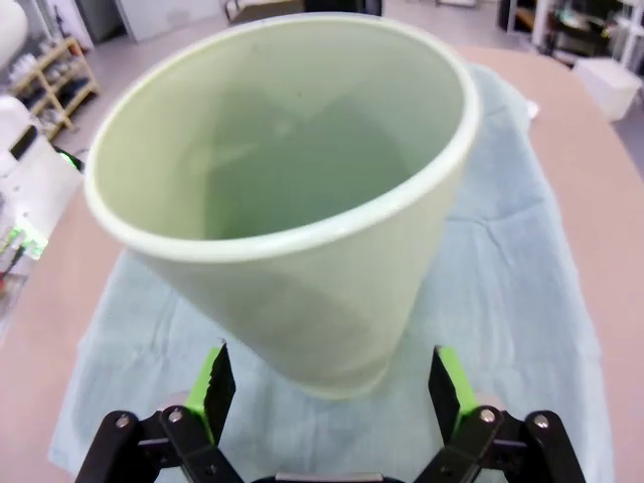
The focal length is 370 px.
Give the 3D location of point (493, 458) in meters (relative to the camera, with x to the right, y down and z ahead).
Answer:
(0.046, 0.058, 0.082)

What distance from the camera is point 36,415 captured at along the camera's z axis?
0.20 m

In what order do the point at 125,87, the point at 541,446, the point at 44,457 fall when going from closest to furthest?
the point at 541,446, the point at 44,457, the point at 125,87

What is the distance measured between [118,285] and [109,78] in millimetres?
3463

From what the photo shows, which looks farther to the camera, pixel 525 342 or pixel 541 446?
pixel 525 342

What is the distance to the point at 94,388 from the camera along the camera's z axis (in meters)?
0.20

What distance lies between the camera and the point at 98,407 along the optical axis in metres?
0.20

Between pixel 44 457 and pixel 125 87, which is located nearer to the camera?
pixel 44 457

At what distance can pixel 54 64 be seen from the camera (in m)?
2.12

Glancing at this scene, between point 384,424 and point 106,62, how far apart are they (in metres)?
4.27

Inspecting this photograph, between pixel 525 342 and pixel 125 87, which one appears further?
pixel 125 87

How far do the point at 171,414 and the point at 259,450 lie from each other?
0.333ft

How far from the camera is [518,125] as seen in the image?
0.28 meters

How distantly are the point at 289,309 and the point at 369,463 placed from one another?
0.425 feet

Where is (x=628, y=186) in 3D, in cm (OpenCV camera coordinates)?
(26.8, -5.6, 24.2)

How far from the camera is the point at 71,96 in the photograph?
2417 millimetres

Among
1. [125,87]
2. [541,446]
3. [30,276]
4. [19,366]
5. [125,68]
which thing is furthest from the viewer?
[125,68]

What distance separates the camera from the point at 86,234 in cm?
29.0

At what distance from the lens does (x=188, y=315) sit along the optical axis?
22.2 cm

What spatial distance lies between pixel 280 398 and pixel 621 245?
264 millimetres

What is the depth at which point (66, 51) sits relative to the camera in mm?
2201

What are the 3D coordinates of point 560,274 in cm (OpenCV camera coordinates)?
(15.5, 1.6, 20.7)

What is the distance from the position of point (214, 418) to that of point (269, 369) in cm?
9.2
